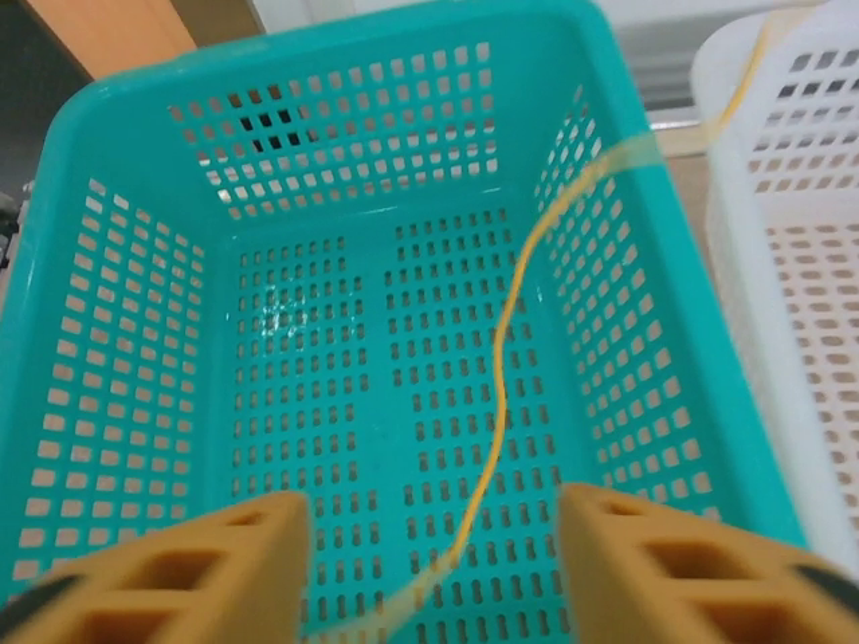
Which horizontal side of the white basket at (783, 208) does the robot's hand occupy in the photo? left
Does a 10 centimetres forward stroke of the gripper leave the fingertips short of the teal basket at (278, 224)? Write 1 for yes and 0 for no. 1
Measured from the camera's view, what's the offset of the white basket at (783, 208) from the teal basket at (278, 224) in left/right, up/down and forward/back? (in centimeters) right: 29.0, up: 0.3 and back: 3.8
